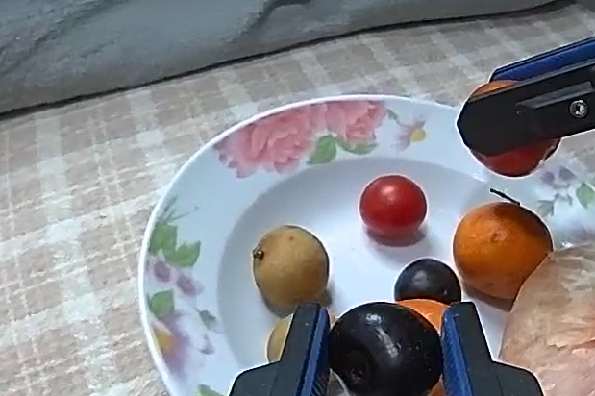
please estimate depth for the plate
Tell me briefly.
231mm, roughly.

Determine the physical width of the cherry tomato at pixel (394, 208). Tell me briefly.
Best guess: 25mm.

